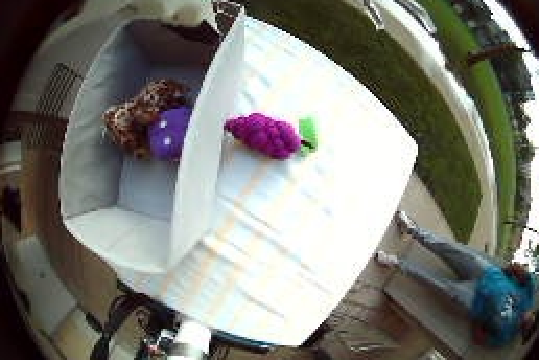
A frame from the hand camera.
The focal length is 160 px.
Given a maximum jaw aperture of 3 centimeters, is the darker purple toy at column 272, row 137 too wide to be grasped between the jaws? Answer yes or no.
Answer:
Yes
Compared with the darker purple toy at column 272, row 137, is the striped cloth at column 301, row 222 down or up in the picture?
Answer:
down
